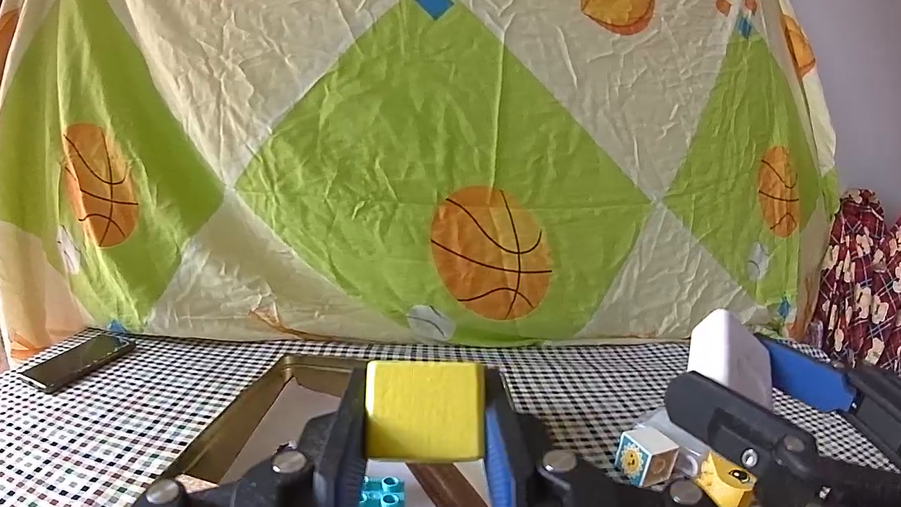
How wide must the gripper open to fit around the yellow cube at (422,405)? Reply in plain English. The span of the yellow cube at (422,405) from edge to edge is 0.028 metres.
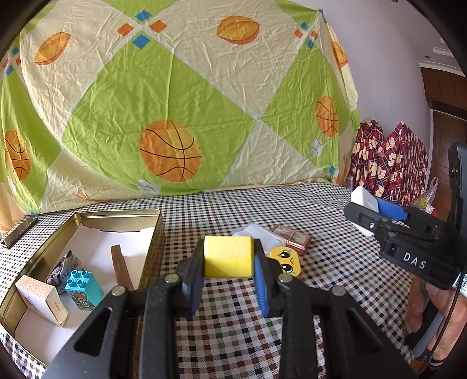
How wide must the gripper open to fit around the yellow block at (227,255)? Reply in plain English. The span of the yellow block at (227,255) from edge to edge is 0.029 metres.
